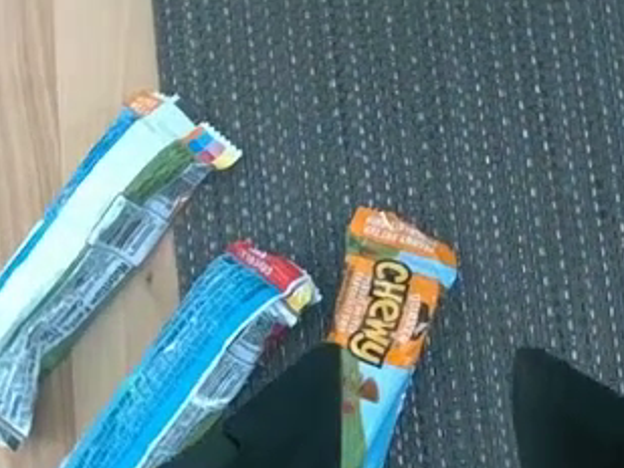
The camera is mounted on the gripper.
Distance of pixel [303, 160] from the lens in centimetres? About 23.7 cm.
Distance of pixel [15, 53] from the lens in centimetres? About 25.2 cm.
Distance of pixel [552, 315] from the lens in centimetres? About 22.2 cm.
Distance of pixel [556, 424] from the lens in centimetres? About 8.3 cm.
